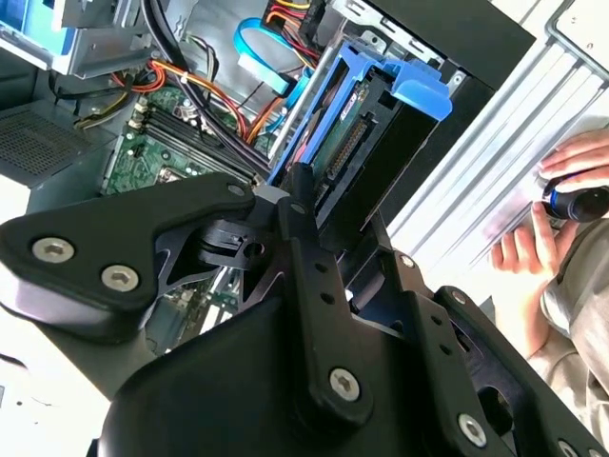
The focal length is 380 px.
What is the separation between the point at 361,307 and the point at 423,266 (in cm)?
41.2

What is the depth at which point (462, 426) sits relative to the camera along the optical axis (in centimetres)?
6.8

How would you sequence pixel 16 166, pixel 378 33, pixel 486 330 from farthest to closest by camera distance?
pixel 16 166
pixel 378 33
pixel 486 330

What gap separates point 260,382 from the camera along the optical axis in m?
0.07

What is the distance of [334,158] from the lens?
138 mm

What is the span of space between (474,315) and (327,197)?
0.06 metres

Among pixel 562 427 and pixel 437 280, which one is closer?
pixel 562 427

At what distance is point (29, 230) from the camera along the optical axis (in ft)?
0.22

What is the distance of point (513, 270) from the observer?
44.7 centimetres

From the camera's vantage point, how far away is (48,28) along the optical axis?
0.23m

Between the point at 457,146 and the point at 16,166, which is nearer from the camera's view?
the point at 16,166

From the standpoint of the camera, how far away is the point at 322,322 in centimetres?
7.6

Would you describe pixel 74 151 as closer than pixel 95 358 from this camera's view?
No

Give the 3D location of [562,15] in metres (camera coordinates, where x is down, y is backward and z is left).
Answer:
(-0.202, -0.358, -0.249)

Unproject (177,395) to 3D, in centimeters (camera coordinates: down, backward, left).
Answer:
(2.6, -5.7, 1.9)

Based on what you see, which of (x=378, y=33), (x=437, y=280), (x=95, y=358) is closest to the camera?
(x=95, y=358)

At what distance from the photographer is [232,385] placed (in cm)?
6.3

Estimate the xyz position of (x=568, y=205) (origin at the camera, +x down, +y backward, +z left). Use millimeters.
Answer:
(-24, -415, -295)

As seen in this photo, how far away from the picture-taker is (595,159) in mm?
389

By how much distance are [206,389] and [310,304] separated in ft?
0.09

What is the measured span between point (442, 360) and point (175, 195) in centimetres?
7.4

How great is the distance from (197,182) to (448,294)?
3.26 inches

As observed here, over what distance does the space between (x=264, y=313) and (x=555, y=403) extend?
74 millimetres
